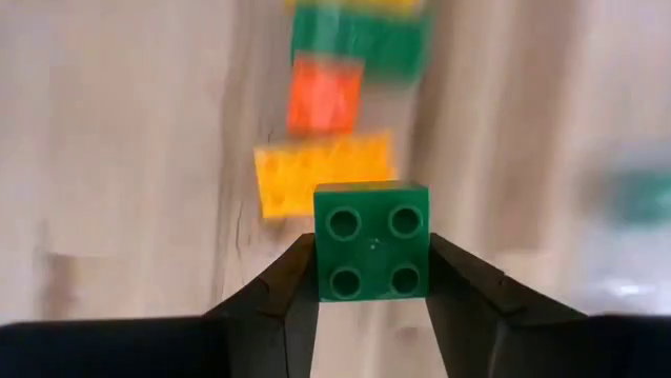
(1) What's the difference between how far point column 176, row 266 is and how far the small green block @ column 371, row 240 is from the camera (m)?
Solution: 0.090 m
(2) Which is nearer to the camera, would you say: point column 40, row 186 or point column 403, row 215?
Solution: point column 403, row 215
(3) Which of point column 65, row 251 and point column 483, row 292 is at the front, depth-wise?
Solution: point column 483, row 292
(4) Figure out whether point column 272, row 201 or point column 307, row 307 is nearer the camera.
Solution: point column 307, row 307
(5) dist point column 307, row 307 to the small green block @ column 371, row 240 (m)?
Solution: 0.023 m
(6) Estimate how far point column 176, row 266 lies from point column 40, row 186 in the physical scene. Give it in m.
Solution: 0.077 m
